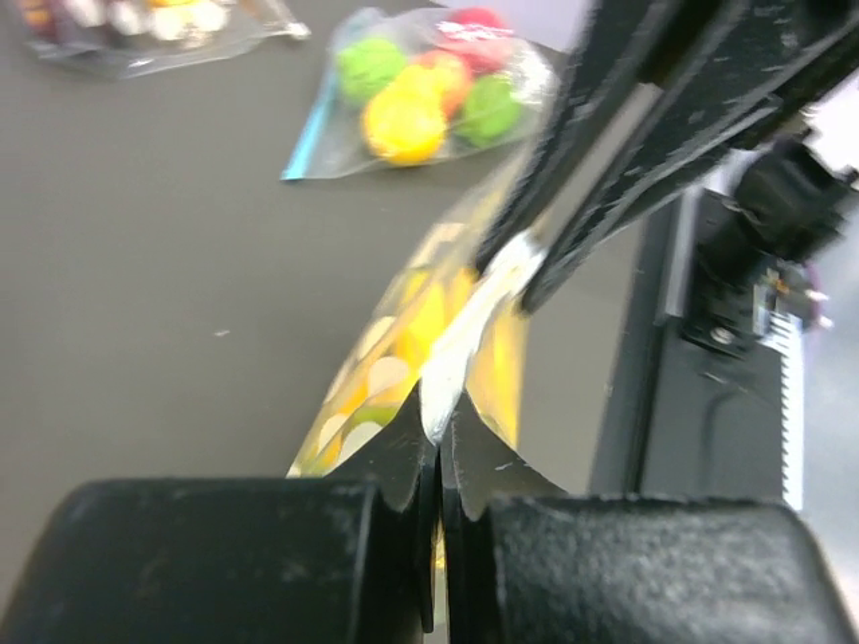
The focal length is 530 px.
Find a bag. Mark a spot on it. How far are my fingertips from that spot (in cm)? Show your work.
Where the fingertips would meet: at (439, 390), depth ≈ 14.9 cm
Bag: at (427, 86), depth ≈ 46.0 cm
Ahead = object depth - fingertip depth = 46.0 - 14.9 = 31.1 cm
Right of the fingertips ≈ -0.9 cm
Down from the fingertips ≈ -22.8 cm
Total distance = sqrt(ahead^2 + right^2 + down^2) = sqrt(31.1^2 + (-0.9)^2 + (-22.8)^2) = 38.6 cm
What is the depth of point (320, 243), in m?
0.45
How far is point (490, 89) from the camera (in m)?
0.50
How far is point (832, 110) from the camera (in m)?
0.39
